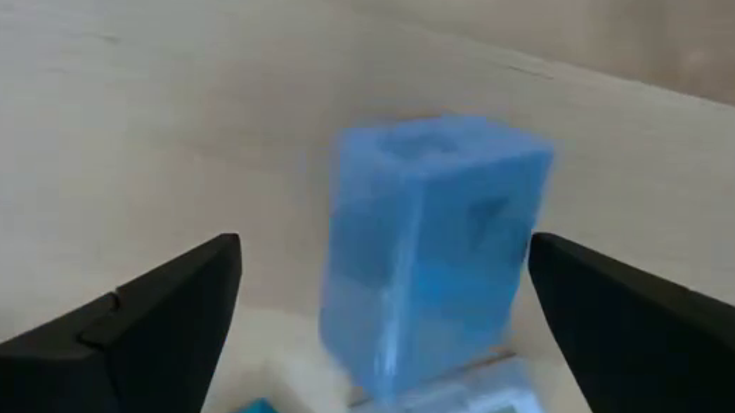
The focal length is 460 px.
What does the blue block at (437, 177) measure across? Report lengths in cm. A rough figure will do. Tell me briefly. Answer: Measured across, the blue block at (437, 177) comes to 5 cm.
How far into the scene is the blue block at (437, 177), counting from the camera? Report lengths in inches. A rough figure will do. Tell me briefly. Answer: Relative to the camera, the blue block at (437, 177) sits at a depth of 3 in.
